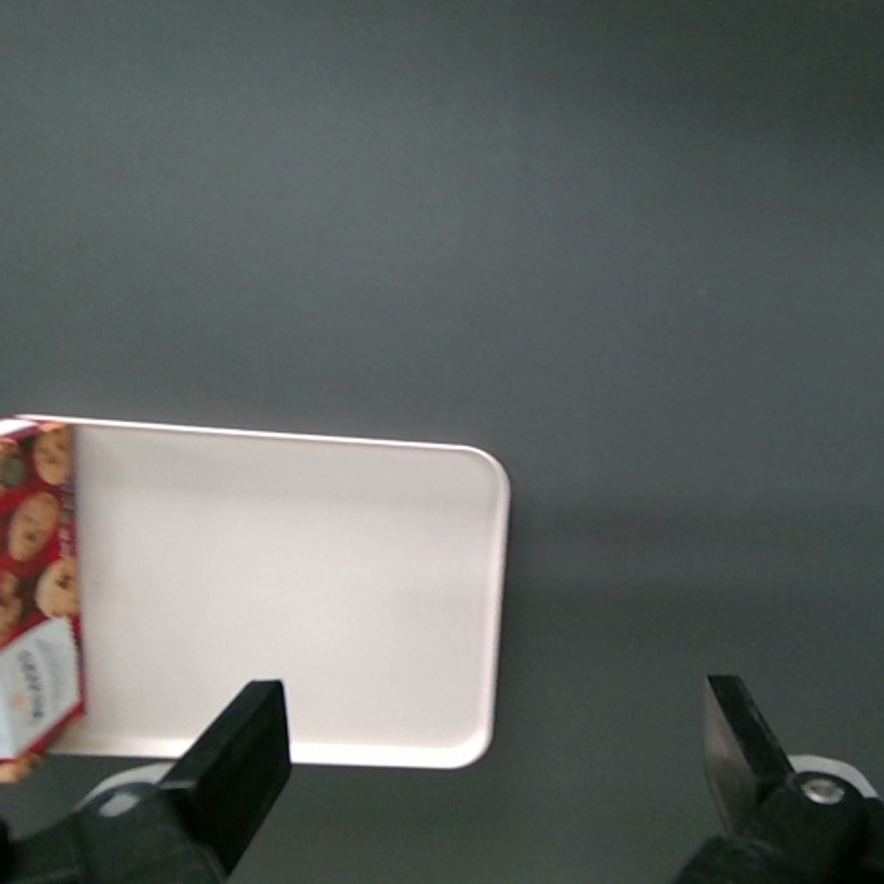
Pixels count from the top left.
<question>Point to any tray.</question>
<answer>(280, 590)</answer>
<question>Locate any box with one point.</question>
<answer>(13, 590)</answer>
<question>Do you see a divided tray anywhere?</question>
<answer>No</answer>
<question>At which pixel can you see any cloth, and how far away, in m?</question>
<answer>Cloth not visible</answer>
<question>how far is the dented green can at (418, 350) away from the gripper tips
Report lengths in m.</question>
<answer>Not found</answer>
